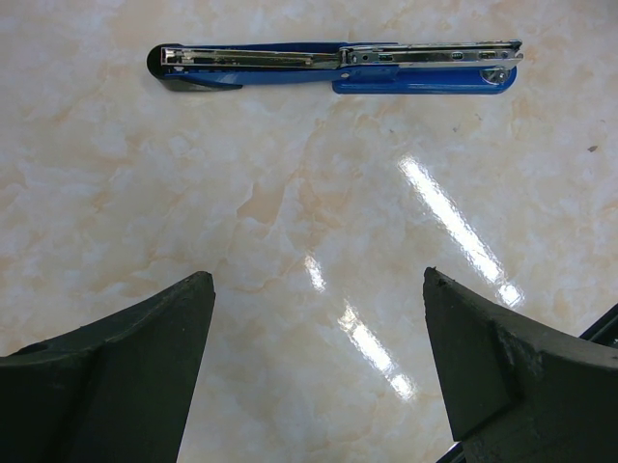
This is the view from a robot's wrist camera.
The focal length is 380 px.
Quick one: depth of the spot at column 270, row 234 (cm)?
29 cm
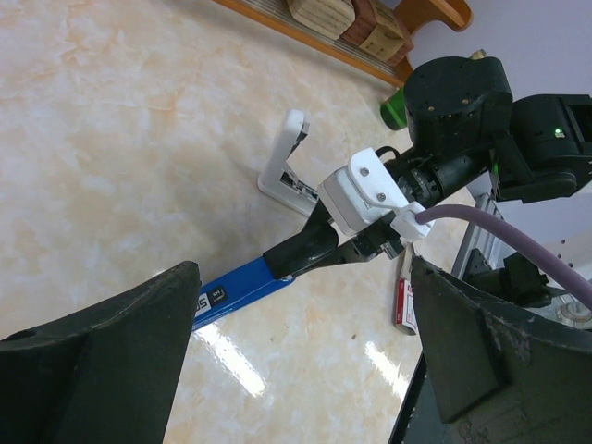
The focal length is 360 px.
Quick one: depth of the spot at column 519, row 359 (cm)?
7 cm
